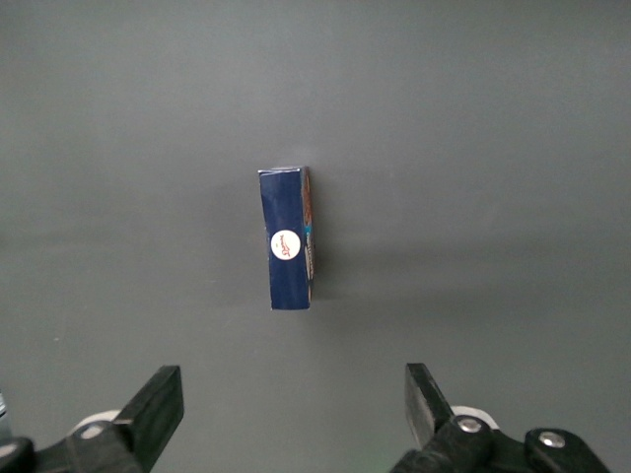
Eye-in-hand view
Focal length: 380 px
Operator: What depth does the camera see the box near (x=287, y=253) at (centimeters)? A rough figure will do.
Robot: 40 cm
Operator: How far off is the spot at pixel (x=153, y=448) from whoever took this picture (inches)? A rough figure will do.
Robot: 5 in
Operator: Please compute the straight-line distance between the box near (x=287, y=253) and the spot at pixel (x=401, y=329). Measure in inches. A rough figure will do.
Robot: 9 in
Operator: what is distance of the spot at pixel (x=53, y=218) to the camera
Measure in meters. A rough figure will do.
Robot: 0.53 m
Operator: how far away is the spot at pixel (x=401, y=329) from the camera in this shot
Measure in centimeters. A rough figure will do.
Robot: 55 cm
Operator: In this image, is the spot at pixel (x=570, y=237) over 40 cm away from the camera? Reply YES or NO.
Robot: YES
